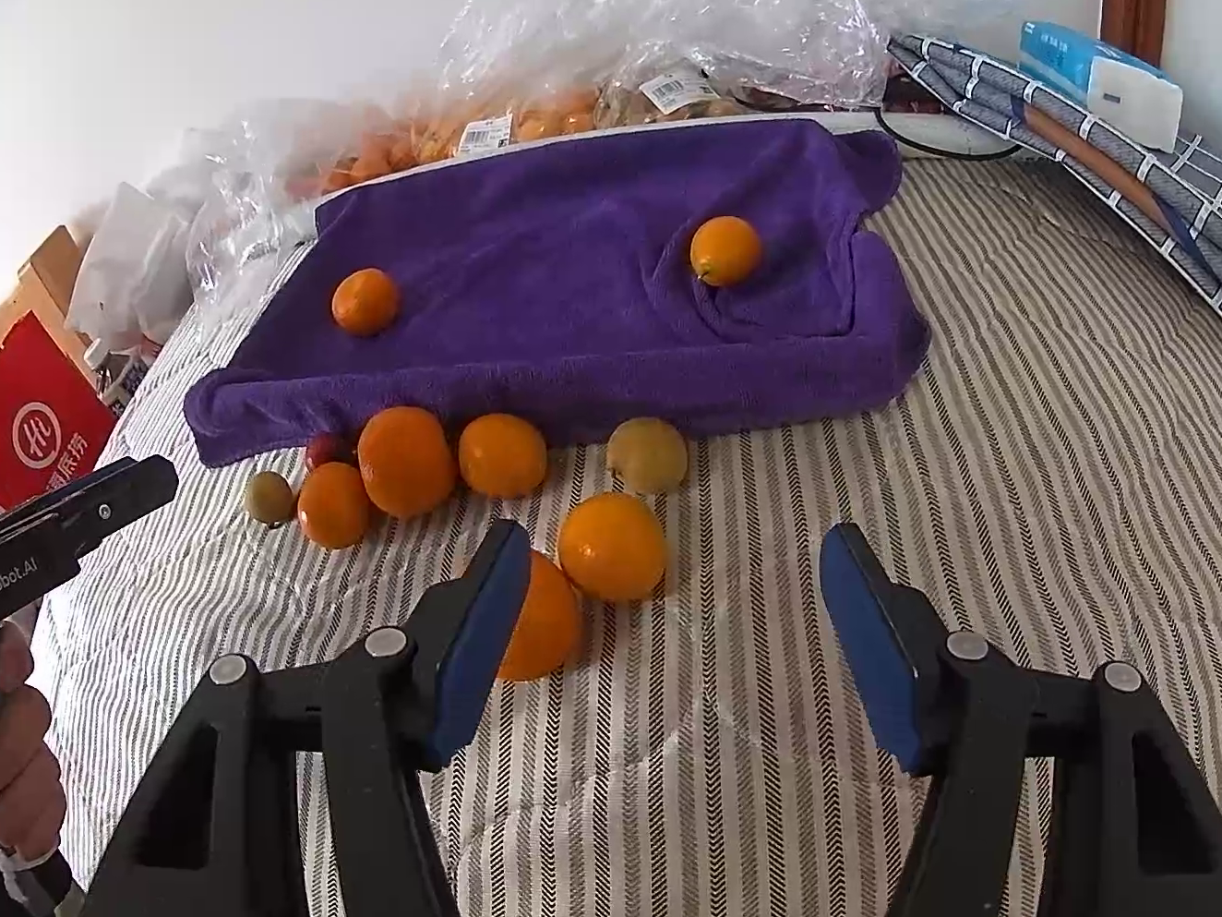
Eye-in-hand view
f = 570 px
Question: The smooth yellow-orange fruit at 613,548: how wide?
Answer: approx. 1.3 inches

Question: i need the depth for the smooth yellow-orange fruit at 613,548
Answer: approx. 6.4 inches

